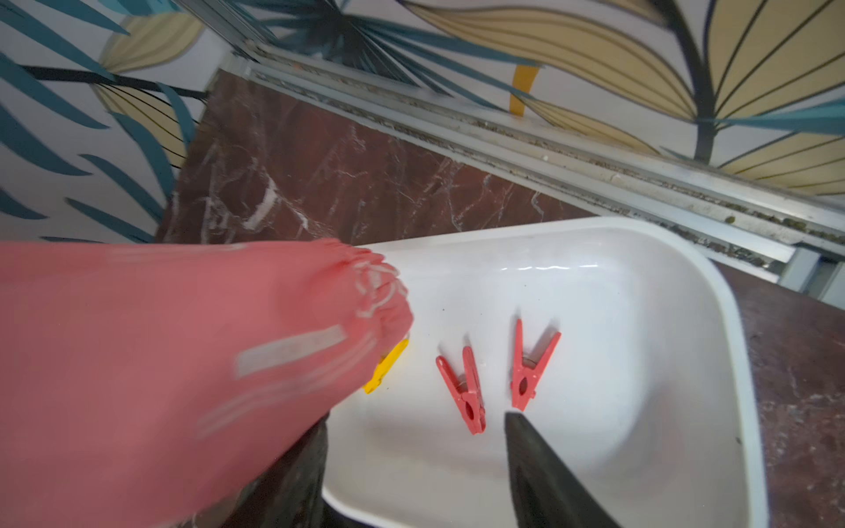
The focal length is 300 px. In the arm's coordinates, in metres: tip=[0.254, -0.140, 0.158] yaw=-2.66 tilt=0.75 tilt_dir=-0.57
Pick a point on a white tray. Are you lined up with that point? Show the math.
White tray: at (641, 409)
Spot straight below the gripper: (495, 365)
Offset right in the picture: about 0.086 m
Offset up in the picture: about -0.018 m
Picture right, in the arm's axes = (cos(yaw), sin(yaw)) = (cos(-2.66), sin(-2.66)) = (-0.886, -0.463)
Picture up, in the arm's axes = (-sin(yaw), cos(yaw)) = (0.463, -0.886)
Move = offset right * picture right + offset up * picture up = 0.086 * (-0.886, -0.463) + (-0.018) * (0.463, -0.886) = (-0.085, -0.024) m
Target = tip + move = (0.254, -0.140) + (-0.085, -0.024) = (0.169, -0.164) m
Distance to move = sqrt((-0.085)^2 + (-0.024)^2) = 0.088 m
Lined up (within 0.02 m)? 0.088 >= 0.02, so no
